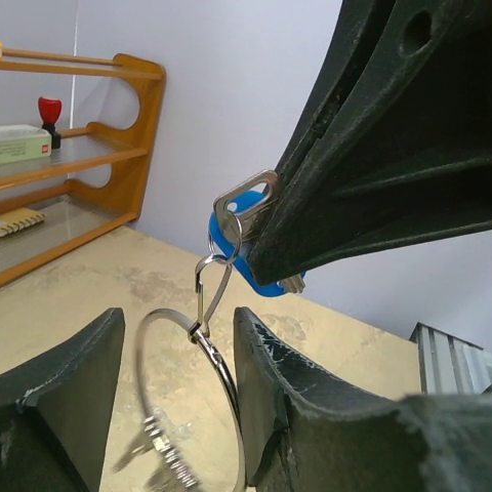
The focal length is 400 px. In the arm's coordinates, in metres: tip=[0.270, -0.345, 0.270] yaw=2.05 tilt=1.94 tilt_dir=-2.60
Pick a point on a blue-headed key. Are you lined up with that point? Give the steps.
Blue-headed key: at (228, 244)
Going straight down, the gripper lands: below the image
Offset right in the image ~ 0.011 m
Offset up in the image ~ -0.006 m, ignoring height (the point only appears above the landing spot because of the viewpoint)
Image right, in the arm's axes = (cos(yaw), sin(yaw)) = (cos(2.05), sin(2.05)) = (-0.461, 0.887)
Image up, in the arm's axes = (-sin(yaw), cos(yaw)) = (-0.887, -0.461)
Move = offset right * image right + offset up * image up = 0.011 * (-0.461, 0.887) + (-0.006) * (-0.887, -0.461) = (0.000, 0.013) m
New position = tip + move = (0.270, -0.345) + (0.000, 0.013) = (0.270, -0.332) m
Length of the move = sqrt(0.000**2 + 0.013**2) = 0.013 m
Lined up (within 0.02 m)? 0.013 < 0.02, so yes
